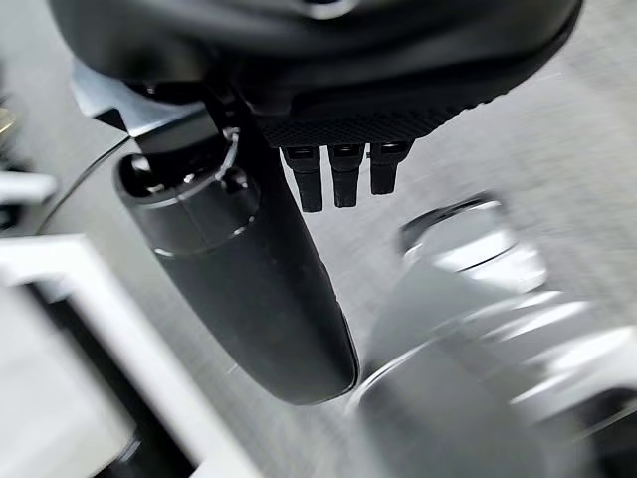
Depth estimate for pixel <265, 240>, please.

2.5in

Can you tell how far pixel <342, 343> is from the camera?

3.6in

I need to know which of pixel <87, 302> and pixel <490, 92> is farther from the camera.

Pixel <87, 302>

Please determine how far apart pixel <342, 343> and pixel <490, 92> are.

2.8in

Give me the depth of pixel <148, 351>.

29.7in

How far is pixel <87, 302> located from pixel <265, 240>?

34.0in

What is the direct line distance between pixel <148, 351> and pixel <99, 16>?

34.1in

